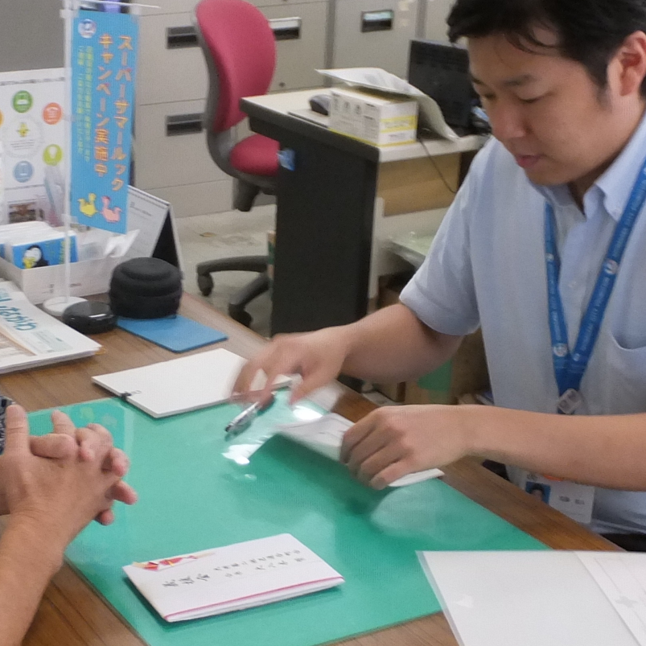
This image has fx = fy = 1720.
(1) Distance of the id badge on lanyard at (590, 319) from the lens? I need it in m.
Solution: Estimated at 1.659 metres.
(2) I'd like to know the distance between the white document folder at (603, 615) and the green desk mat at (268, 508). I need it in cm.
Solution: The distance is about 30.5 centimetres.
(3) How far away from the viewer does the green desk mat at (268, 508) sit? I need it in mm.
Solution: About 1525 millimetres.
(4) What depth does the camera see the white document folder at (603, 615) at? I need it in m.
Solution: 1.380 metres, roughly.
